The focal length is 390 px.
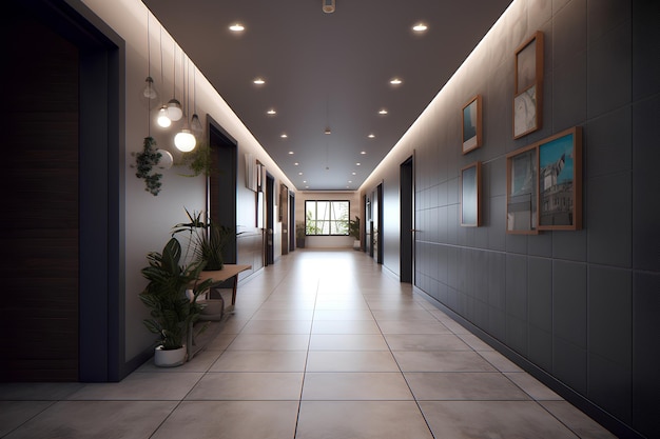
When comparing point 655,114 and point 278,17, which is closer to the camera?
point 655,114

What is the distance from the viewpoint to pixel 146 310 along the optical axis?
11.3ft

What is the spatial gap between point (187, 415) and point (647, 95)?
3.16m

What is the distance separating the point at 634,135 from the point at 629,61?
403 mm

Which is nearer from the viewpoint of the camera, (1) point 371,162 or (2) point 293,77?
(2) point 293,77

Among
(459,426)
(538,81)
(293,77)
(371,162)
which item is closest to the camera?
(459,426)

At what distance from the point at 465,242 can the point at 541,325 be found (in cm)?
168

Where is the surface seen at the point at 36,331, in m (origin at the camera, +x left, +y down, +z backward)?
(2.18, 0.83, -2.87)

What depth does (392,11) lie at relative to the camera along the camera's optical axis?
10.6ft

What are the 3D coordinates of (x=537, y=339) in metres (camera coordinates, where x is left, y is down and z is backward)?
(-1.60, 0.93, -2.98)

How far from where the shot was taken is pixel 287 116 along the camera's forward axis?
6.35m

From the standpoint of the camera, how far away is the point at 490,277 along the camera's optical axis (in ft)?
12.5

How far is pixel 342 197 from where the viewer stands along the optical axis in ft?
65.7

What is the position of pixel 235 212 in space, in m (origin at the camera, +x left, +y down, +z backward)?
(1.71, -0.13, -6.99)

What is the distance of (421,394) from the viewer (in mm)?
2727

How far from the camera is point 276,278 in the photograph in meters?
8.64

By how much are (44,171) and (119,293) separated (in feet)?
3.52

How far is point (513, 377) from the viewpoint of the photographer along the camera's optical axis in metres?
3.03

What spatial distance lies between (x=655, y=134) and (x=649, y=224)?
0.45 metres

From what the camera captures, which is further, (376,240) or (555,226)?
(376,240)

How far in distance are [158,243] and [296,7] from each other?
2478 mm

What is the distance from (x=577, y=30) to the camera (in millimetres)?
2523

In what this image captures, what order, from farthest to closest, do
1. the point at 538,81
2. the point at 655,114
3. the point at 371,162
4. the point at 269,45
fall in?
the point at 371,162 → the point at 269,45 → the point at 538,81 → the point at 655,114
